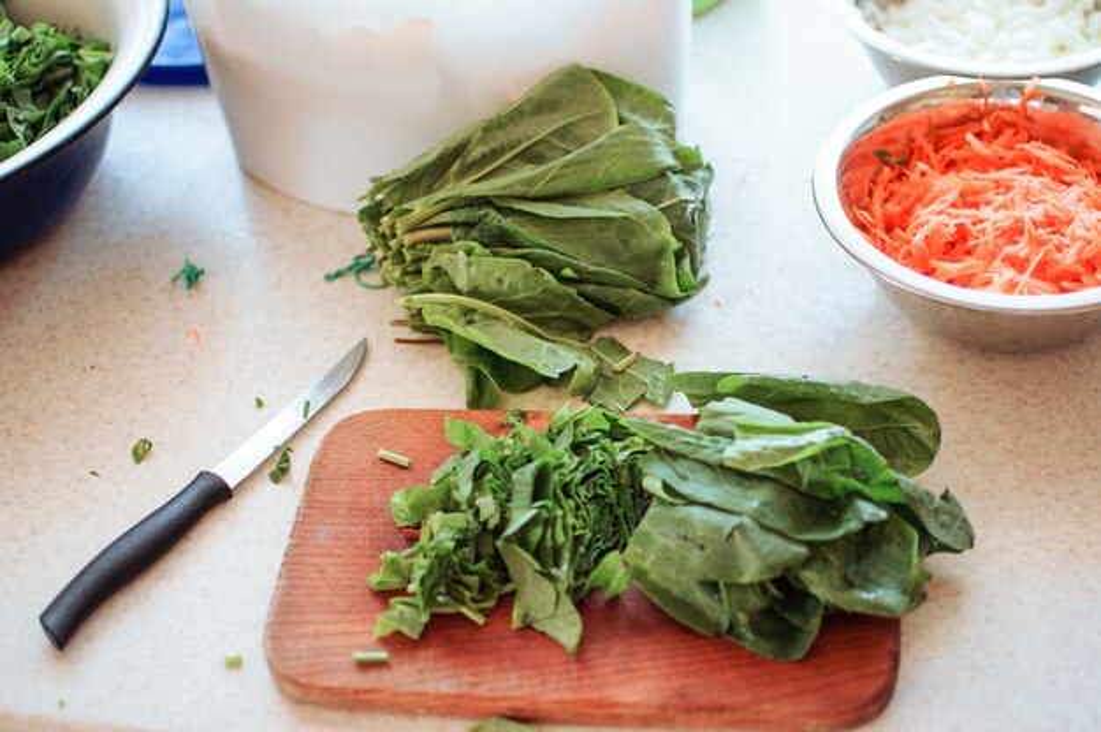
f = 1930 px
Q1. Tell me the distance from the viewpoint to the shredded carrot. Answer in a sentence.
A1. The shredded carrot sits 82 cm from the camera.

